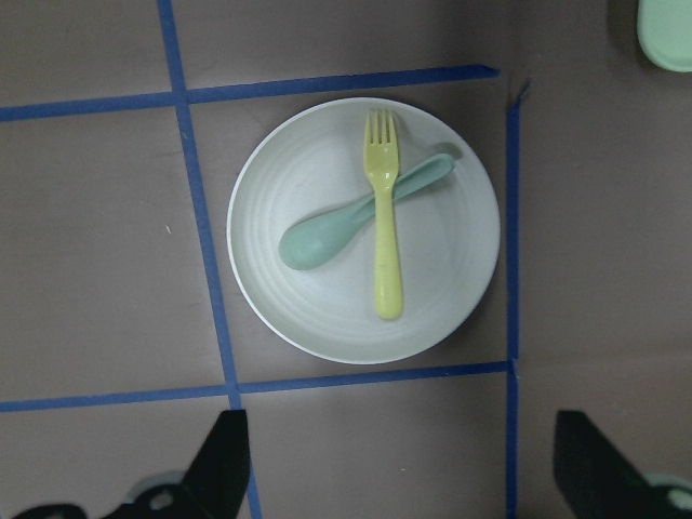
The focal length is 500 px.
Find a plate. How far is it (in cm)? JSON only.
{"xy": [304, 170], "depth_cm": 34.3}
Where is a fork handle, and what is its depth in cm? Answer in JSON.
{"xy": [387, 273], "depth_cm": 34.0}
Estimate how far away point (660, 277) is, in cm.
36.8
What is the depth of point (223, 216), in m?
0.35
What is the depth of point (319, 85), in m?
0.33
